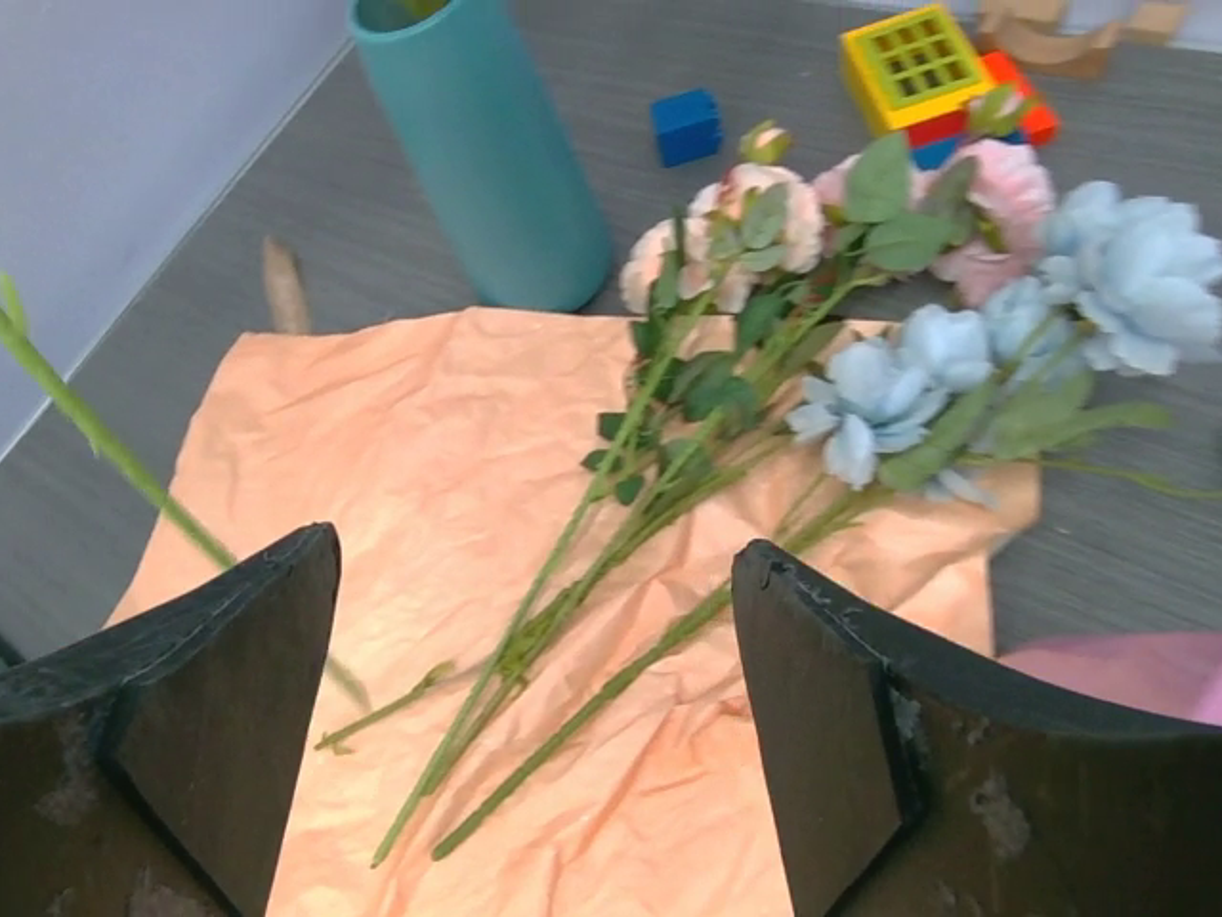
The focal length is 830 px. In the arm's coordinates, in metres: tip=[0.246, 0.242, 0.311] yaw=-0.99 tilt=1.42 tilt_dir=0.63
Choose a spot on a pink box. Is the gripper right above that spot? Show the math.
Pink box: at (1184, 669)
Where the gripper would land: (730, 791)
Error right in the image ≈ 0.137 m
Error up in the image ≈ 0.000 m
Image right, in the arm's axes = (cos(yaw), sin(yaw)) = (cos(-0.99), sin(-0.99)) = (0.549, -0.836)
Image up, in the arm's axes = (-sin(yaw), cos(yaw)) = (0.836, 0.549)
Move = error right × image right + error up × image up = 0.137 × (0.549, -0.836) + 0.000 × (0.836, 0.549) = (0.075, -0.115) m
Target = tip + move = (0.246, 0.242) + (0.075, -0.115) = (0.321, 0.127) m
Distance to move = √(0.075² + (-0.115)²) = 0.137 m
Lined up (within 0.02 m)? 0.137 ≥ 0.02, so no
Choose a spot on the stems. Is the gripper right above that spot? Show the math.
Stems: at (590, 574)
Where the gripper would land: (730, 791)
Error right in the image ≈ -0.062 m
Error up in the image ≈ 0.112 m
Image right, in the arm's axes = (cos(yaw), sin(yaw)) = (cos(-0.99), sin(-0.99)) = (0.549, -0.836)
Image up, in the arm's axes = (-sin(yaw), cos(yaw)) = (0.836, 0.549)
Move = error right × image right + error up × image up = -0.062 × (0.549, -0.836) + 0.112 × (0.836, 0.549) = (0.060, 0.113) m
Target = tip + move = (0.246, 0.242) + (0.060, 0.113) = (0.306, 0.355) m
Distance to move = √(0.060² + 0.113²) = 0.128 m
Lined up (within 0.02 m)? 0.128 ≥ 0.02, so no
